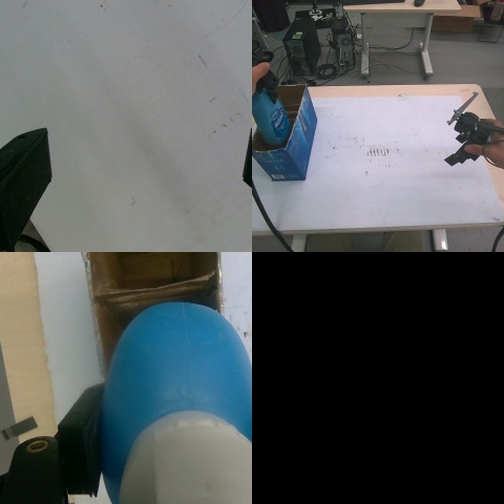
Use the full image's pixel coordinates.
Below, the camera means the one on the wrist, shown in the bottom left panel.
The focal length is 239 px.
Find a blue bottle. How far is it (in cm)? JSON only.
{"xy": [177, 388], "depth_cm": 7.5}
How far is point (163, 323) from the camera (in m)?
0.09
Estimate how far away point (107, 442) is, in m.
0.08
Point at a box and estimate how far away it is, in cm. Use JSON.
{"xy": [155, 276], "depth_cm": 34.1}
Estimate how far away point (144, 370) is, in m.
0.08
